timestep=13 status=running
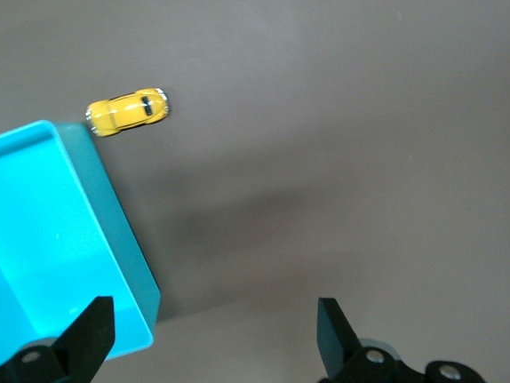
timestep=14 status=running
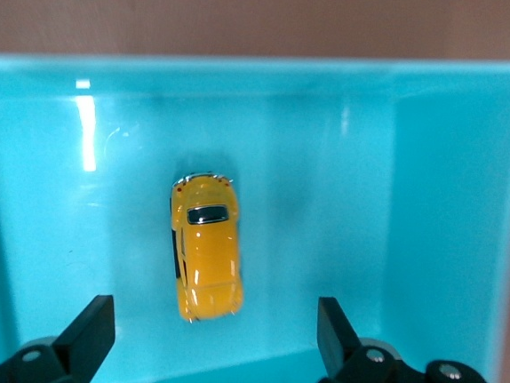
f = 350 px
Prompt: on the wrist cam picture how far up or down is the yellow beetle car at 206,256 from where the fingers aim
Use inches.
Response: up by 0.3

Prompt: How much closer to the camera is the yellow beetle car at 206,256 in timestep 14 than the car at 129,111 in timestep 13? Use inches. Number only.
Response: 10.0

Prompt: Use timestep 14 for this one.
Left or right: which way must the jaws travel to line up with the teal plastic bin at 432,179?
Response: right

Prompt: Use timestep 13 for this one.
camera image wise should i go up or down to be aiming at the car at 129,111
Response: up

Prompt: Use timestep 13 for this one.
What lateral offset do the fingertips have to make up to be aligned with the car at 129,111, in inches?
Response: left by 5.5

